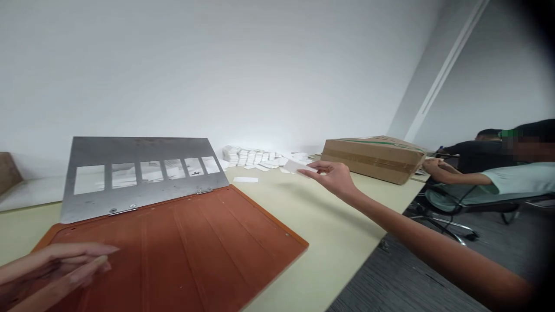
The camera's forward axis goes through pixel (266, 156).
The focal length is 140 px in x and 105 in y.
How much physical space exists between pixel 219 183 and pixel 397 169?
68.3 cm

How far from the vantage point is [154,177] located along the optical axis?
0.395 meters

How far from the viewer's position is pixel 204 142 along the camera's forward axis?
452 millimetres

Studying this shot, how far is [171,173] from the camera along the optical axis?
40.6 cm

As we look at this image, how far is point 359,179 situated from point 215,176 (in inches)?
26.33

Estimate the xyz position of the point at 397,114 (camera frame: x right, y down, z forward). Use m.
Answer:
(1.640, -0.692, 1.706)

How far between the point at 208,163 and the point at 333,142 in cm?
61.9

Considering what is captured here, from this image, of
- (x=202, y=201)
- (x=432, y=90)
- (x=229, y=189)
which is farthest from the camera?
(x=432, y=90)

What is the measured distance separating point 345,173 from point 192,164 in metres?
0.516

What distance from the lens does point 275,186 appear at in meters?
0.440

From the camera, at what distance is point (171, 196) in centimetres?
31.0

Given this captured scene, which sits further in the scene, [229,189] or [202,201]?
[229,189]

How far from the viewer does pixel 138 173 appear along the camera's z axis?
0.315 meters

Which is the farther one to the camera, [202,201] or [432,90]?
[432,90]

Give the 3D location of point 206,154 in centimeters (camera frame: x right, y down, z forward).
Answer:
(-18.7, -0.6, 42.8)

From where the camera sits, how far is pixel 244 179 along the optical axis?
1.562 ft

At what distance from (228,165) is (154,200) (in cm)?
31.8

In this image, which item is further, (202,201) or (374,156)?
(374,156)

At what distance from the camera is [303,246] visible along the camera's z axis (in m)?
0.220

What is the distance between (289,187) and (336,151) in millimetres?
434

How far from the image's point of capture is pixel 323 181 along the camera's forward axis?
11.34 inches

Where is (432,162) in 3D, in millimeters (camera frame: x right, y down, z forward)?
(1102, 62, 908)

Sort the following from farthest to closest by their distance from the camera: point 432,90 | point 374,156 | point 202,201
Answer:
point 432,90 → point 374,156 → point 202,201
